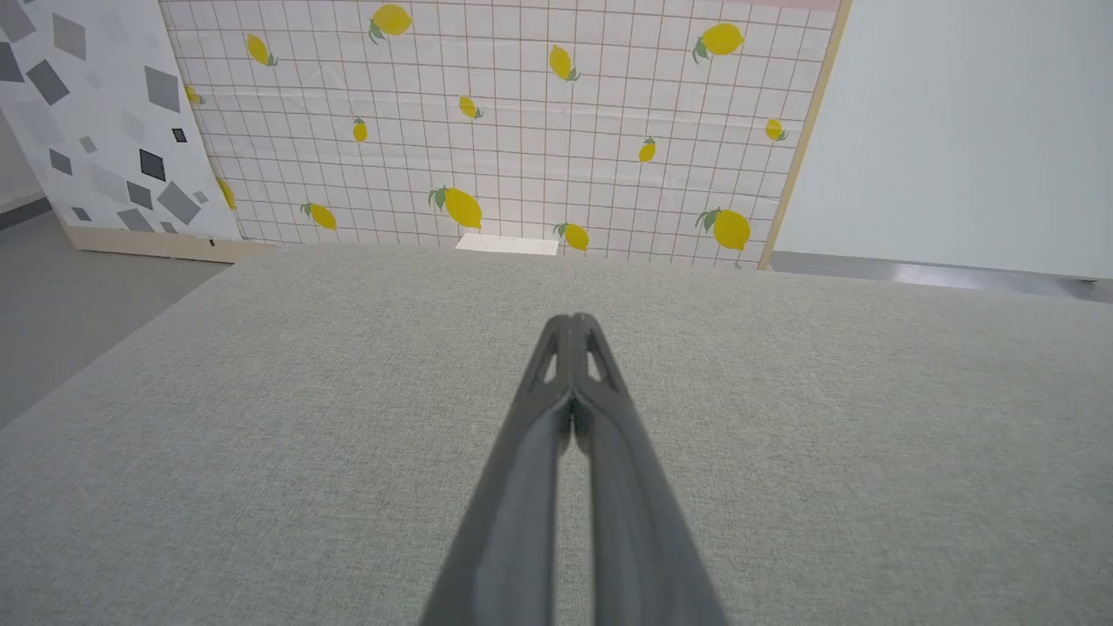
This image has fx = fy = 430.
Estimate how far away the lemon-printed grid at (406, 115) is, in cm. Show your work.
Physical span ~ 123.8 cm
Opposite edges: (193, 104), (798, 138)
Apparent span = sqrt((798 - 193)**2 + (138 - 104)**2) = 606 px
Depth = focal length * physical span / apparent span = 430 * 123.8 / 606 = 87.8 cm
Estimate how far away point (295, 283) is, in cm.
38.3
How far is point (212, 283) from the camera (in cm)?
40.4
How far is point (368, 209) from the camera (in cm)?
97.1
